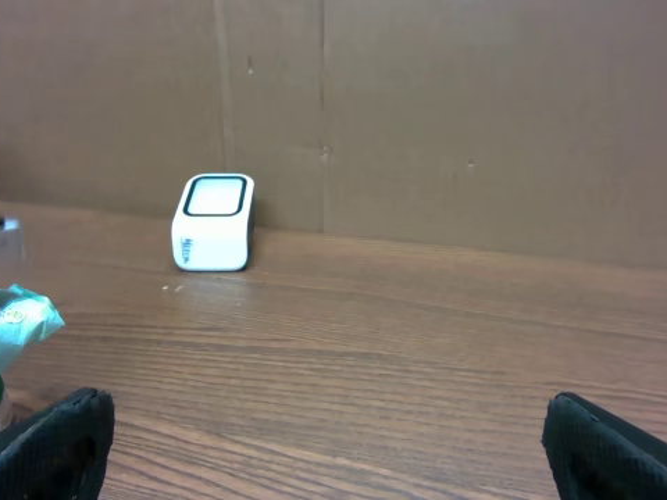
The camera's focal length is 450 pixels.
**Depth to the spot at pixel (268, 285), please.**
52.1 centimeters

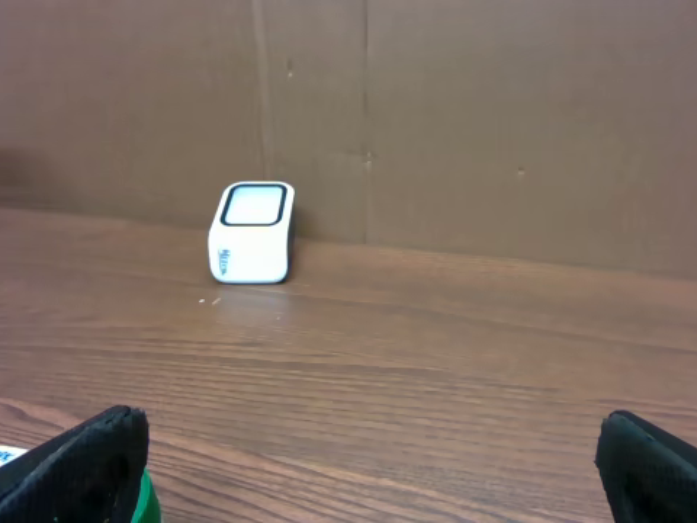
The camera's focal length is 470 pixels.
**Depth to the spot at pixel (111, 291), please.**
55.0 centimeters

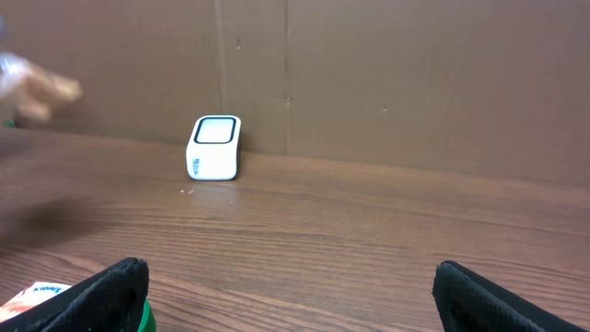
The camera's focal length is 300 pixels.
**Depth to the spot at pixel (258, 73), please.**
60.3 centimeters

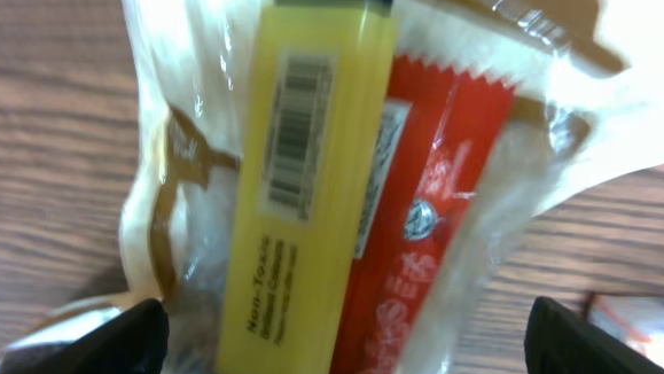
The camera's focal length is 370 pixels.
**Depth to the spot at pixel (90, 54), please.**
11.3 centimeters

